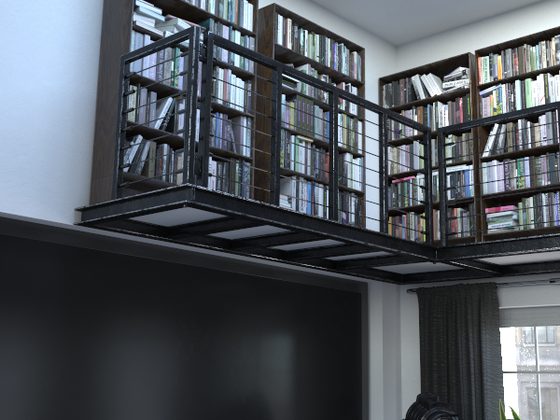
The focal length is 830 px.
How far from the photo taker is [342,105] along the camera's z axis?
6153 mm

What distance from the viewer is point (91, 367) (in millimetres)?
4673

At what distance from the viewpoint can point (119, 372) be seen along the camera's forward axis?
4.81 metres

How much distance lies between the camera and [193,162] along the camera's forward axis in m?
4.03

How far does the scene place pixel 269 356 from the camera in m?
5.76

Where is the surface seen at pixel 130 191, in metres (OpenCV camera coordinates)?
(-0.89, -0.11, 4.86)

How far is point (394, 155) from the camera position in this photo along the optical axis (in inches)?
268

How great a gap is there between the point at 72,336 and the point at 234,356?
4.20ft

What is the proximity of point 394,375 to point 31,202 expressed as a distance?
136 inches

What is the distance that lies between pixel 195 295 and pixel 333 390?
5.03 ft

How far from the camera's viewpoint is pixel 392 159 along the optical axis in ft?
22.3

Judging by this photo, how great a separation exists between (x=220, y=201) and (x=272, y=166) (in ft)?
1.55

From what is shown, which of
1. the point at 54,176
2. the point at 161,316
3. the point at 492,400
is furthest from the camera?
the point at 492,400

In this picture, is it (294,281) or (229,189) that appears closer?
(229,189)

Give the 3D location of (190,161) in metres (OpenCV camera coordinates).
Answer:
(-0.44, -0.24, 4.02)

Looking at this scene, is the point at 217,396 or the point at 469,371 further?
the point at 469,371

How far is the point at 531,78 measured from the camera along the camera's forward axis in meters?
6.17

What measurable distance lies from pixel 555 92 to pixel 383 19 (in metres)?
1.56

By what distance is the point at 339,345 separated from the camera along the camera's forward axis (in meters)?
6.35

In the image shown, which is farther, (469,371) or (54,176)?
(469,371)

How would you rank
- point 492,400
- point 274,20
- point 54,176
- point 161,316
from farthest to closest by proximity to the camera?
point 492,400 > point 274,20 > point 161,316 > point 54,176

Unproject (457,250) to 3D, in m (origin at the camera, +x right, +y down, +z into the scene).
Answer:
(1.17, 0.27, 5.48)

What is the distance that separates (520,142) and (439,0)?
1.29m
